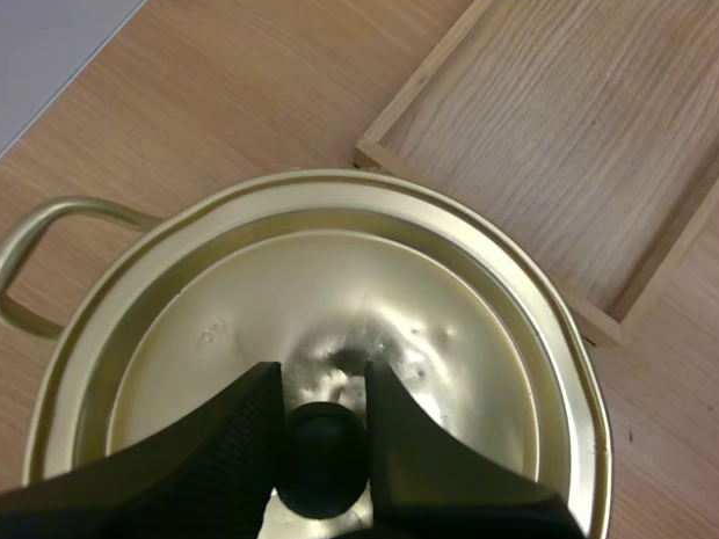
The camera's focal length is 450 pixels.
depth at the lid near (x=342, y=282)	14.8 cm.
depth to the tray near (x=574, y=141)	23.3 cm.
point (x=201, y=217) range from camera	14.3 cm.
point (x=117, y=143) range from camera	23.8 cm.
